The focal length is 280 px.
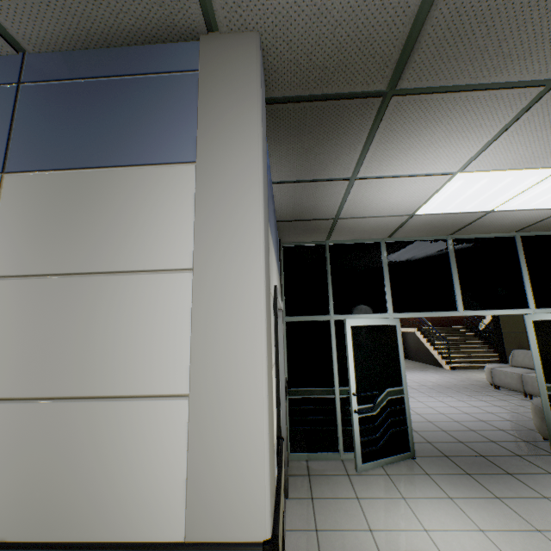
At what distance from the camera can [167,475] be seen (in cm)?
101

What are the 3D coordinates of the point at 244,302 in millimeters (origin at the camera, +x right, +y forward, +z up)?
(-125, 1097, -108)

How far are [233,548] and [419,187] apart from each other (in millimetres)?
3193

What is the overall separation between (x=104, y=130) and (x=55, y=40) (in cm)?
55

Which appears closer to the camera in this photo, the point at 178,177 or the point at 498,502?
the point at 178,177

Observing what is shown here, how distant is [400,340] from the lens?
14.0 ft

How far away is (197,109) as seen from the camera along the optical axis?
4.23ft

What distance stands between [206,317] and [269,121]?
1528mm

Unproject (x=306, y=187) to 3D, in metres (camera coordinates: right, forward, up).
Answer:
(0.32, 2.85, 0.91)

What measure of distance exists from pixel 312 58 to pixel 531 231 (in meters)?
4.91

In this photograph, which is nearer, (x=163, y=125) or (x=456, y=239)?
(x=163, y=125)

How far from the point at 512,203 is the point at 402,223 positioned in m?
1.24

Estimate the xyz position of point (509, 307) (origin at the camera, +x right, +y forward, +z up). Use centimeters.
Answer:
(363, 428, -50)

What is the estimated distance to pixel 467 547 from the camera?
2334 mm

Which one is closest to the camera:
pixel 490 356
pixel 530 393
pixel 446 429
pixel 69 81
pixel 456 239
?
pixel 69 81

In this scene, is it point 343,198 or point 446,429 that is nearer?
point 343,198

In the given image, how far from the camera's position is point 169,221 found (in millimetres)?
1208

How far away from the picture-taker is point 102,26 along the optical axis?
1.31 meters

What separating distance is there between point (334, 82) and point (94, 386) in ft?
6.56

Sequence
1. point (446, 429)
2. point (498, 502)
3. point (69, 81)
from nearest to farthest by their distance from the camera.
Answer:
point (69, 81)
point (498, 502)
point (446, 429)

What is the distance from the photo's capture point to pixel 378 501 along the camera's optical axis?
2982 millimetres

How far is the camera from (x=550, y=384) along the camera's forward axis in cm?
398

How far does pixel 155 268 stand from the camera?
3.84 feet
